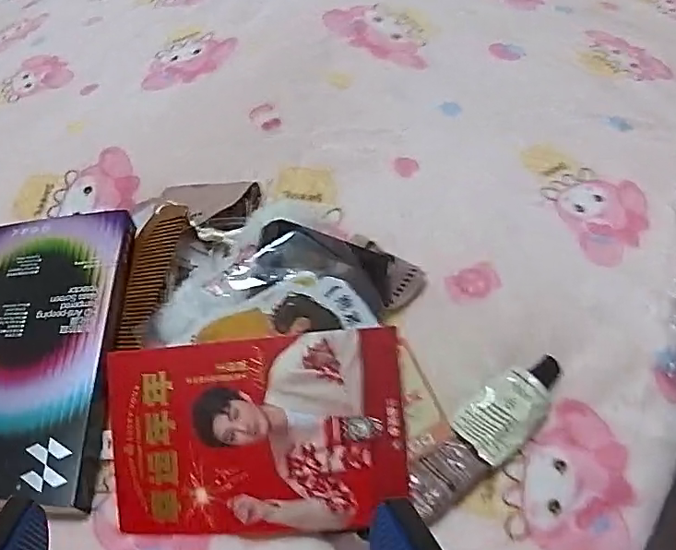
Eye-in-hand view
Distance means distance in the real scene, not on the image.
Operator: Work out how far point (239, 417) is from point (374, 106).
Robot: around 24.6 centimetres
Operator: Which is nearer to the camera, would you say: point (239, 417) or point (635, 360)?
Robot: point (239, 417)
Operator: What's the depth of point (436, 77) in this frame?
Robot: around 41.8 centimetres
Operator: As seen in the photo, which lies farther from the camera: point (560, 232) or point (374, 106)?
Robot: point (374, 106)
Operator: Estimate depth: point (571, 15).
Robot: around 50.0 centimetres
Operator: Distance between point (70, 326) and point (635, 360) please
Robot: around 30.8 centimetres
